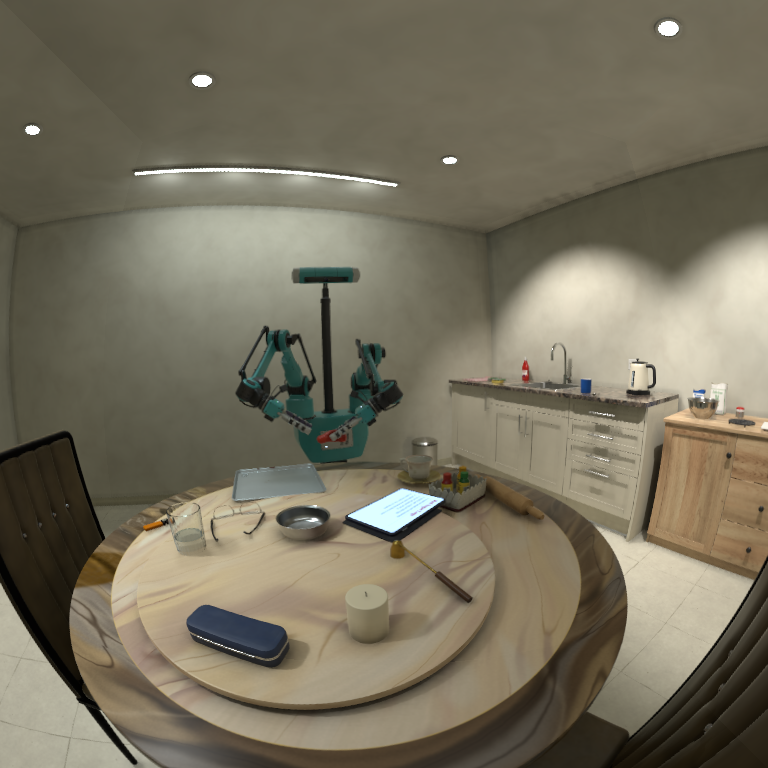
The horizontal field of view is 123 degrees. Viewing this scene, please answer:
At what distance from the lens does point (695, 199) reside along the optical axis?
1.551 m

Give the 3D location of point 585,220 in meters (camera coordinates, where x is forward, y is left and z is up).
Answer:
(2.494, -1.719, 1.395)

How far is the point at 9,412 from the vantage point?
186.0 centimetres

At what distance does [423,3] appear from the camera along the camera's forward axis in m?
0.781

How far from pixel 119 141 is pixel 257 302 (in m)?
1.728

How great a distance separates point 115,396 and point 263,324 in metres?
1.434

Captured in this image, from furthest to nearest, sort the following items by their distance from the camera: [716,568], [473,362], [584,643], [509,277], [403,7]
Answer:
[473,362]
[509,277]
[716,568]
[403,7]
[584,643]

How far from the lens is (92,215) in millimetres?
2120

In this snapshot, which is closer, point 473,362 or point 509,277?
point 509,277

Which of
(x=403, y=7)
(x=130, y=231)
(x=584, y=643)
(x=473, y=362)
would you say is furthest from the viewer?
(x=473, y=362)

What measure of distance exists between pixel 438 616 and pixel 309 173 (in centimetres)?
262.5

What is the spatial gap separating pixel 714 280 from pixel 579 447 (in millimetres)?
1521

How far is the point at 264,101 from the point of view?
1362 millimetres

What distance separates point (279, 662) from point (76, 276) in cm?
328.0

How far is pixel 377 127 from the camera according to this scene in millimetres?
1719

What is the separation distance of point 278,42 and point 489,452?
10.705 ft

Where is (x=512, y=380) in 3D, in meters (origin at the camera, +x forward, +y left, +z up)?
(3.301, -1.241, 0.034)

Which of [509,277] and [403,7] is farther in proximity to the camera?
[509,277]

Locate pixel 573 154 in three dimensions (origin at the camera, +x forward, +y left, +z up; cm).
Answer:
(182.6, -127.8, 154.7)

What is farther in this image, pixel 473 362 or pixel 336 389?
pixel 473 362

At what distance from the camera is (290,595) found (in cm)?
54.5

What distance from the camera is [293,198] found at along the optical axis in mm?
2678

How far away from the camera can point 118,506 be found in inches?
93.71
